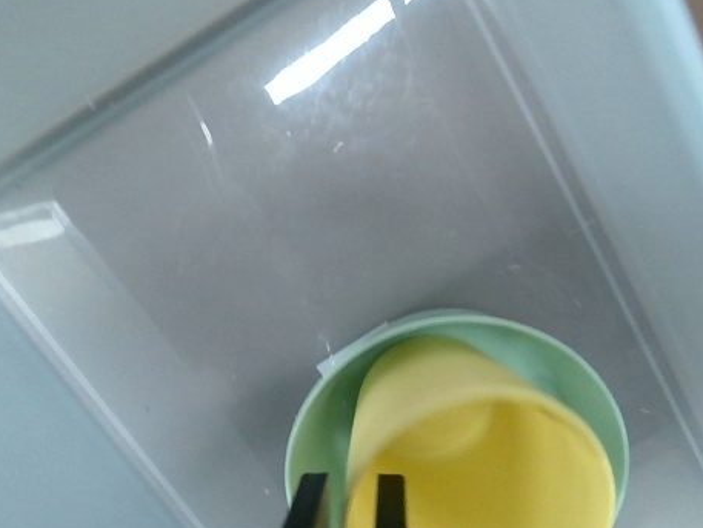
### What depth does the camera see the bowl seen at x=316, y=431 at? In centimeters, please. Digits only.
21.9

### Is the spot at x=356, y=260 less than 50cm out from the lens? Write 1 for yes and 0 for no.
1

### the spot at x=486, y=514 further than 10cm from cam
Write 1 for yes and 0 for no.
1

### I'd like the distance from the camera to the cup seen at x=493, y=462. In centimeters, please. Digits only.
21.9

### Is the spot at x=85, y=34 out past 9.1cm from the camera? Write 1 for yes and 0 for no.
1

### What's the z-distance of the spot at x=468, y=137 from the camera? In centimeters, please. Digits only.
21.7

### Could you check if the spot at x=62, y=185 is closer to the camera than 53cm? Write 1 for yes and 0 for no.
1

